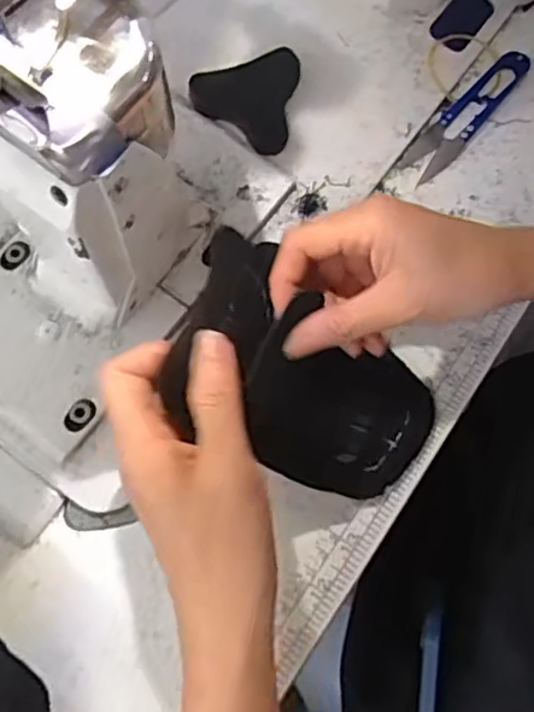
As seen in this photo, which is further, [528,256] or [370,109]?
[370,109]

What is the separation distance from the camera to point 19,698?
1.132 ft

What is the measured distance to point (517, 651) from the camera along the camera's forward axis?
0.305 metres

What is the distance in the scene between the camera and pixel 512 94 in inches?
17.12

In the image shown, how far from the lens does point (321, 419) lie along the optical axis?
37.1 cm

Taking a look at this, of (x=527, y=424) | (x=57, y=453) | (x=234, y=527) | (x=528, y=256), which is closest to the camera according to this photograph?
(x=234, y=527)

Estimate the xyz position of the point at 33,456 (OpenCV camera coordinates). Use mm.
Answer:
(-117, 49, 387)

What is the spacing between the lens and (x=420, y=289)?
1.026 ft

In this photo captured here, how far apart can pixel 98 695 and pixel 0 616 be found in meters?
0.061

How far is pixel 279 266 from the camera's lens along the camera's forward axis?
0.329 metres

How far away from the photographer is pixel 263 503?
28.8cm

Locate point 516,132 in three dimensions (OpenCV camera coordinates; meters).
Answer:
(0.160, -0.144, 0.428)

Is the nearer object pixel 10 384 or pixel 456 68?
pixel 10 384

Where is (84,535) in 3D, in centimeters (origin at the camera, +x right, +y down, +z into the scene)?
(-9.0, 8.8, 38.5)

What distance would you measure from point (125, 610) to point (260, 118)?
279mm

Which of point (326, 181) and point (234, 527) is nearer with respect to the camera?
point (234, 527)

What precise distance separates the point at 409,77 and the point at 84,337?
0.258 m

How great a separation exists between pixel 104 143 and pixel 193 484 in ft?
0.430

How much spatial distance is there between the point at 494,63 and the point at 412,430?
25.2 centimetres

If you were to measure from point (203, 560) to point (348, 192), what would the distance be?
0.774 feet

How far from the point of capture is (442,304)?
0.317 meters

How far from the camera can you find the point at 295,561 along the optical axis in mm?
376

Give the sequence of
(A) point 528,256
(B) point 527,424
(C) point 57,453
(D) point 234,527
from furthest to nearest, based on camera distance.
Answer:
(B) point 527,424
(C) point 57,453
(A) point 528,256
(D) point 234,527
